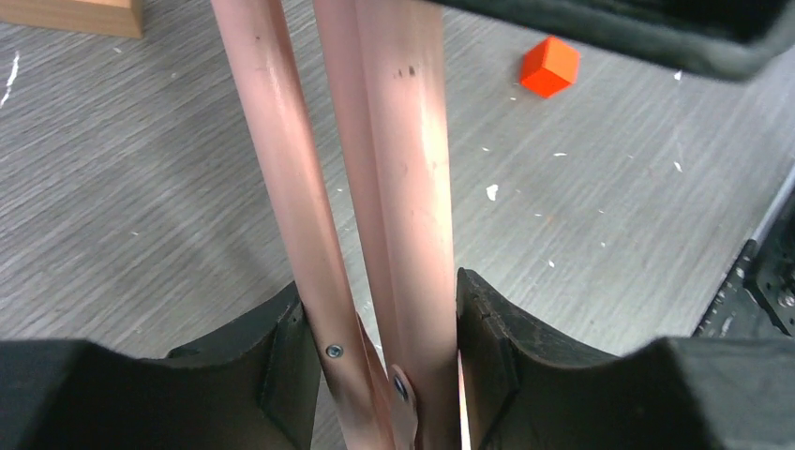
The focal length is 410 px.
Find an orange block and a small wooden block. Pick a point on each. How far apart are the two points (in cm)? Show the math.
Orange block: pixel (550, 65), depth ≈ 25.3 cm
Small wooden block: pixel (83, 19), depth ≈ 17.2 cm
Difference across the image ≈ 23.2 cm
Depth difference = 25.3 − 17.2 = 8.1 cm
Distance = √(difference across the image² + depth difference²) = √(23.2² + 8.1²) = 24.6 cm
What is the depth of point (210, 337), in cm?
8.5
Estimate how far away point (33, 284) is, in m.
0.163
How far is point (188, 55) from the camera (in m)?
0.196
